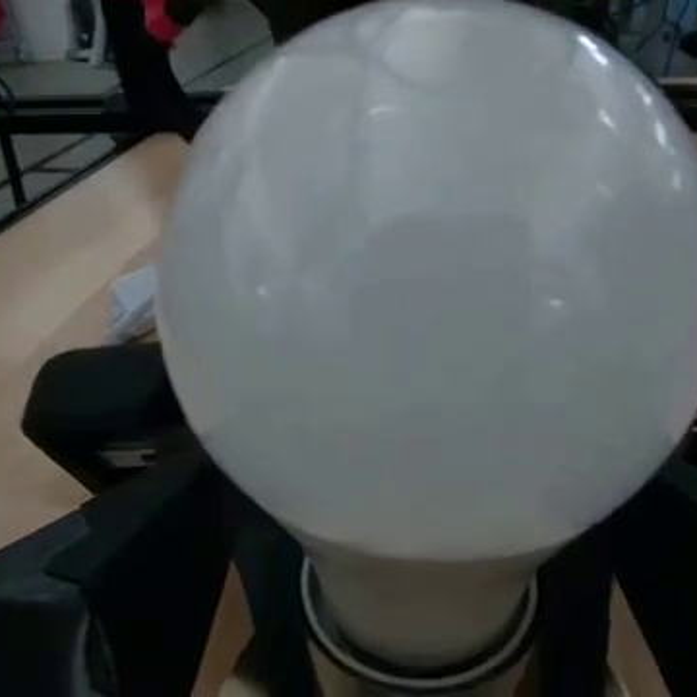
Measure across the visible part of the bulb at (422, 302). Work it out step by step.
Physical span ~ 6.0 cm
Edges: (241, 484), (646, 79)
Span in pixels = sqrt((646 - 241)**2 + (484 - 79)**2) = 573 px
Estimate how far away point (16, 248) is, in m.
0.407
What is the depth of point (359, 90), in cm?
6.4
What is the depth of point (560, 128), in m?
0.061
